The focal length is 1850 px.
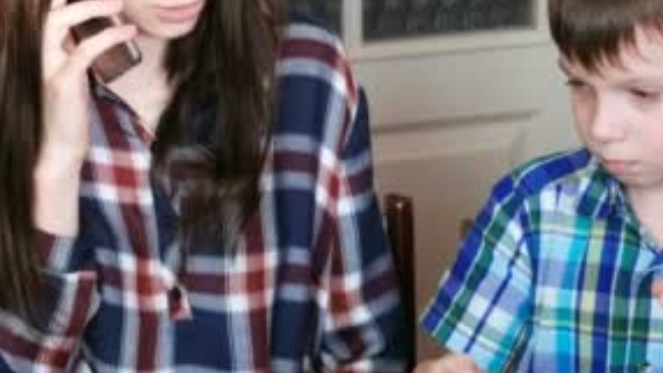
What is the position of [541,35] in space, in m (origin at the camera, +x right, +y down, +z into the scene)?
(0.29, -0.21, 2.55)

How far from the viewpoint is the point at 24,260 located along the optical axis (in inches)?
59.3

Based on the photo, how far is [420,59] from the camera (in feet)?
8.22

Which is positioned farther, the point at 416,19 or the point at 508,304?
the point at 416,19

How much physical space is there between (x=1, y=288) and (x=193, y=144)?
0.69 feet

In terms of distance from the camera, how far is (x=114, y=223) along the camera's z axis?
1609 mm

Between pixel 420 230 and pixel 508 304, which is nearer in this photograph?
pixel 508 304

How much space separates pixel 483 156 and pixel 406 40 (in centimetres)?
19

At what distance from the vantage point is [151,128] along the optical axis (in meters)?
1.61

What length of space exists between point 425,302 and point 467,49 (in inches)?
13.9

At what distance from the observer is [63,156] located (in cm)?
148

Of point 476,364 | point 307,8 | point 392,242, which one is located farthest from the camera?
point 307,8

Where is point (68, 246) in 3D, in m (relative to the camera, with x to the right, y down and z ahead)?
(-0.21, 0.05, 1.52)

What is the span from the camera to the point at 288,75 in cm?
163

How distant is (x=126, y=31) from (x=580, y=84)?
361 mm

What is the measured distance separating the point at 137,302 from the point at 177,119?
16cm

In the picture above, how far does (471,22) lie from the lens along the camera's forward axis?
253cm

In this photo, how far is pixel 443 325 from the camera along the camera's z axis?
1.54 metres

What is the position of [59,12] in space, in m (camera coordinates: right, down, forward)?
(-0.21, -0.14, 1.45)

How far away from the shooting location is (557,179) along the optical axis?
156cm

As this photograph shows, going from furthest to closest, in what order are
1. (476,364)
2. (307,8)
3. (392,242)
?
1. (307,8)
2. (392,242)
3. (476,364)

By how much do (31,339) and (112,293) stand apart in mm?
102
